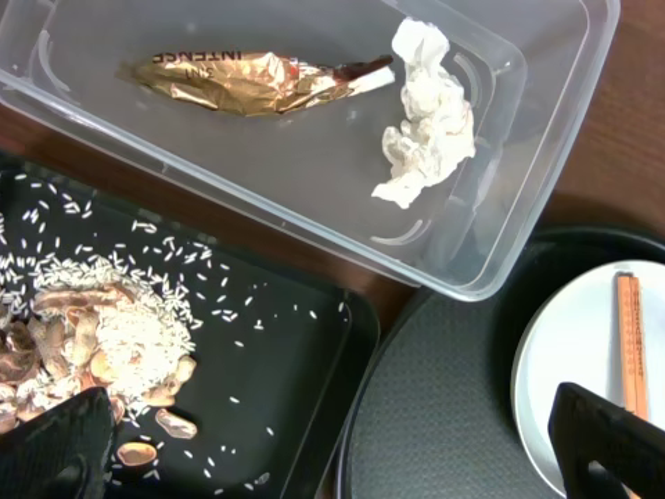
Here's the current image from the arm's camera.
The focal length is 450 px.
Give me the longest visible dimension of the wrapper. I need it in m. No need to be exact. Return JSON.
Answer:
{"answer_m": 0.15}
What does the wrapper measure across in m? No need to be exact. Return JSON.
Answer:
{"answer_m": 0.04}
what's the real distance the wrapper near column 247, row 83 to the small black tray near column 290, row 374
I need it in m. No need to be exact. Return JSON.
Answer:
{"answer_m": 0.19}
